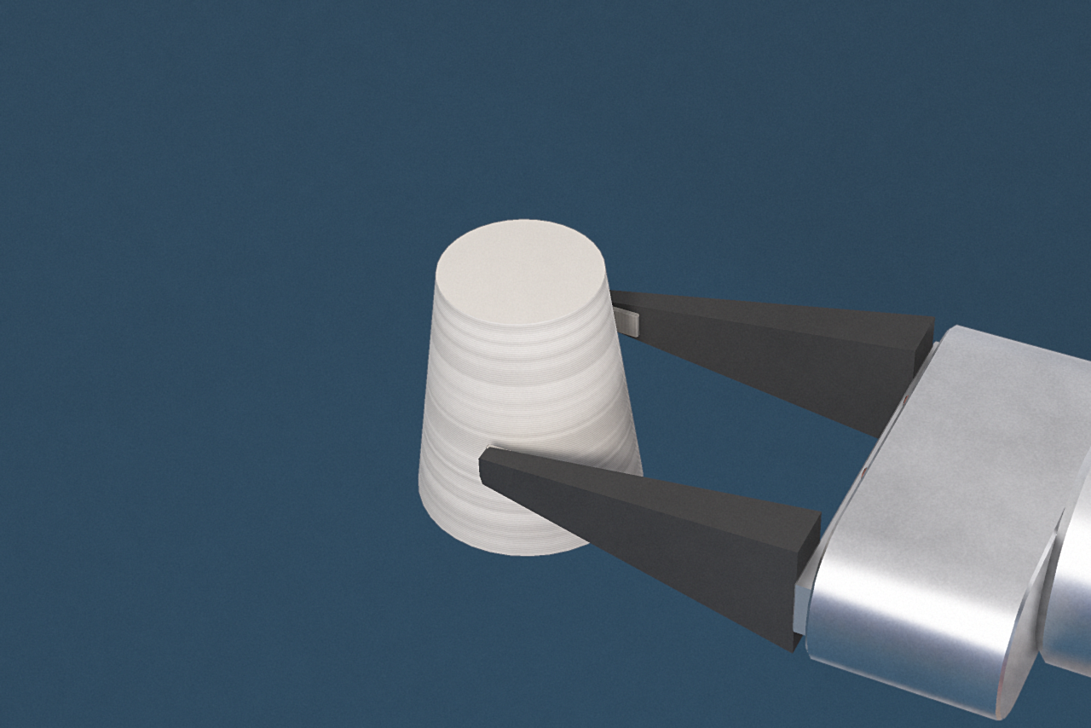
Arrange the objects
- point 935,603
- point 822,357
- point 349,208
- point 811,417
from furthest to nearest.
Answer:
point 349,208 > point 811,417 > point 822,357 > point 935,603

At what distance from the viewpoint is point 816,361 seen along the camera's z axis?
738mm

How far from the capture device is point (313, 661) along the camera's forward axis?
2.269 metres

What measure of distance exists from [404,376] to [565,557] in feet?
1.047

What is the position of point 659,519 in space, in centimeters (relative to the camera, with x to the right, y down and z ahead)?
(3.2, 4.4, 68.0)

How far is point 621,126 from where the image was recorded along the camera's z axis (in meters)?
2.961

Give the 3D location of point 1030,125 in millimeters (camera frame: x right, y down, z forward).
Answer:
(599, -294, 2990)

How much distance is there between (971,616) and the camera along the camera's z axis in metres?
0.638

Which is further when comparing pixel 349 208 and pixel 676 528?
pixel 349 208

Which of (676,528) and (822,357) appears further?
(822,357)

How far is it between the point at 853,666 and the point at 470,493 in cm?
13.8

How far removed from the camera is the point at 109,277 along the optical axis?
270.2cm

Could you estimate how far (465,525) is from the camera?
74.6cm

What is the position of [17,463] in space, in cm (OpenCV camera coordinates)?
(-53.8, 10.1, 246.5)

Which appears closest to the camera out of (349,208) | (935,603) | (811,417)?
(935,603)

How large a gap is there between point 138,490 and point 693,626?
578mm

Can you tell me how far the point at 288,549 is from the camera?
2382 mm

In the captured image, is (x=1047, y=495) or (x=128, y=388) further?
(x=128, y=388)

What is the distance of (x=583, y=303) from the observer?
705mm

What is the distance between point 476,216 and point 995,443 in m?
2.148

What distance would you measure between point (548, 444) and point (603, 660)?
158.1cm

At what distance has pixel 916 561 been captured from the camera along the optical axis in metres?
0.647
